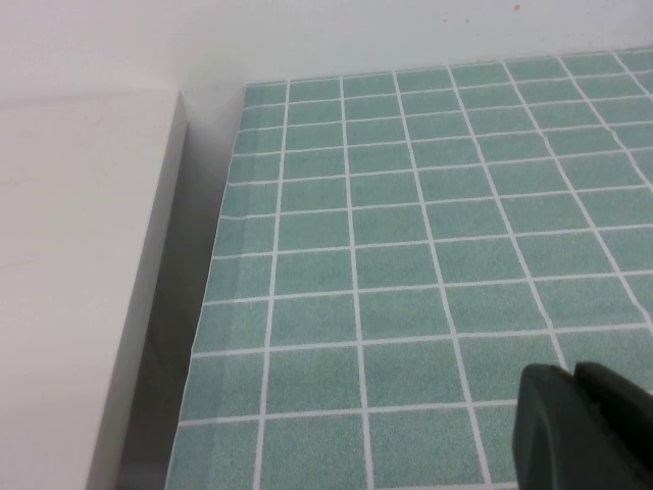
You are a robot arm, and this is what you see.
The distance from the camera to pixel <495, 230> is 0.37 metres.
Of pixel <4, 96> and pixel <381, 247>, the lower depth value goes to pixel <381, 247>.
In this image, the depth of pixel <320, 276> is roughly 0.36 metres.
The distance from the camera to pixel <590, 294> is 0.32 metres.
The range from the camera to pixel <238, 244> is 0.39 metres.
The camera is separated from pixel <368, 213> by 0.40 metres.
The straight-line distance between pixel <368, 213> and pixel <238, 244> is 0.09 metres.
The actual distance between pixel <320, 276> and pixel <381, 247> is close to 0.04 metres.
